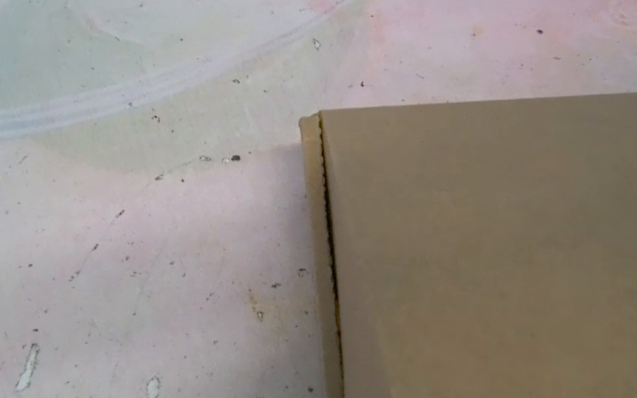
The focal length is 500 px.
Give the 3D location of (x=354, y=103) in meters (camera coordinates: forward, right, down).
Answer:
(0.252, 0.017, -0.040)

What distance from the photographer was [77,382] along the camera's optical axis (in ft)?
0.54

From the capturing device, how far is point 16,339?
0.18 m

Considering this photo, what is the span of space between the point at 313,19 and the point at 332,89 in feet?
0.17

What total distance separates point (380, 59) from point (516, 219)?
0.543 ft

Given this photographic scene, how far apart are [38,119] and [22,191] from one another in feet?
0.14

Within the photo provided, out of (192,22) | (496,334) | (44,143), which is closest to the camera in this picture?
(496,334)

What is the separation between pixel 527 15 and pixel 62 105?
0.25 meters

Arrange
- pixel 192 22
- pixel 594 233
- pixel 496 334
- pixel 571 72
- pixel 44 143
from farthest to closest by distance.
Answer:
pixel 192 22, pixel 571 72, pixel 44 143, pixel 594 233, pixel 496 334

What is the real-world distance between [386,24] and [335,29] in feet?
0.09

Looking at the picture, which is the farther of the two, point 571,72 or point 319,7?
point 319,7

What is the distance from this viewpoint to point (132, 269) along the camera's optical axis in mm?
194

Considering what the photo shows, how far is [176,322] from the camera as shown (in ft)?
0.59

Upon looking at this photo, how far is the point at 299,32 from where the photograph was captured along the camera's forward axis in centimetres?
28.5

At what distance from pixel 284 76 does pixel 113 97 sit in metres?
0.08

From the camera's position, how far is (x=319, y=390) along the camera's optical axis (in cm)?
16.4

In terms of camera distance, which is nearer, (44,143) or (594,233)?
(594,233)

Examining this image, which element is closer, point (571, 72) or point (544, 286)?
point (544, 286)

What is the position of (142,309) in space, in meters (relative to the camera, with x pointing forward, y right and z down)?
(0.183, -0.066, 0.040)

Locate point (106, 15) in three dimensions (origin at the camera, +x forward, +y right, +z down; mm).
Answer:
(293, -115, -88)

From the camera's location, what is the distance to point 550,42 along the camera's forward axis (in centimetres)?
28.1

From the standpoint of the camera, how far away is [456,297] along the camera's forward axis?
0.308 feet

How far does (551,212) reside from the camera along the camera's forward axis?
12.4 cm
